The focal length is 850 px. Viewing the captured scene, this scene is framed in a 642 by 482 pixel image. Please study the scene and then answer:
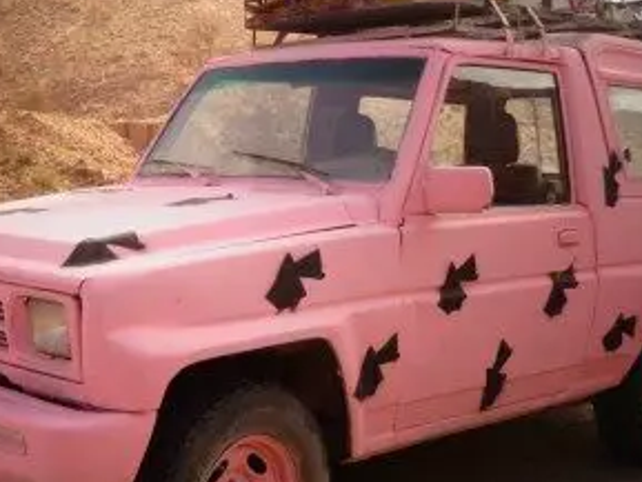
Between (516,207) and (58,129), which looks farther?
(58,129)

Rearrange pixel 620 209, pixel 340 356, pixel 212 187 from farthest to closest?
pixel 620 209 > pixel 212 187 > pixel 340 356

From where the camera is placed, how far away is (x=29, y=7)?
1009 inches

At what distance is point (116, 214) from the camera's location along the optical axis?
3.08m

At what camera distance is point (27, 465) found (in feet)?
7.68

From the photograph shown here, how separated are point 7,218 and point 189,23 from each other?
23951 millimetres

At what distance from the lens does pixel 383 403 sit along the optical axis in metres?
3.19

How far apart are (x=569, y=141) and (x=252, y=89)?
152 centimetres

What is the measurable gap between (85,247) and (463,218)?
161cm

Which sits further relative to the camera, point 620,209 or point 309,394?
point 620,209

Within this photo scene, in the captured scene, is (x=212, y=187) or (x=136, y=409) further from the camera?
(x=212, y=187)

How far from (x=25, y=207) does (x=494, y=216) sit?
1.99m

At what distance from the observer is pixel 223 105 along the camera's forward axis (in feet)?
13.2

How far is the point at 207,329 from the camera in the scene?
2.62m

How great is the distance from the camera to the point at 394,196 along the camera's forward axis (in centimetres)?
324

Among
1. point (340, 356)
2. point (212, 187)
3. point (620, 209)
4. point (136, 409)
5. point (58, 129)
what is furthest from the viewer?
point (58, 129)

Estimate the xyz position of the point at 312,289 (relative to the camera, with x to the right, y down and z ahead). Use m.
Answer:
(-0.04, 0.16, 2.91)

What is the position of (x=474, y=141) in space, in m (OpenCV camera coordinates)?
(0.68, -0.46, 3.91)

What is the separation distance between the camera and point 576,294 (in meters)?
4.02

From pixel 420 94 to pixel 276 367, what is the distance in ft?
4.06

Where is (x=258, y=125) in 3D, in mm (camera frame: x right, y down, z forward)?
(-287, -529, 3844)

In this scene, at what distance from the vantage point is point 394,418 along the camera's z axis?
3.27 metres

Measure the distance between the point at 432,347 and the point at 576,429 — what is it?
247cm
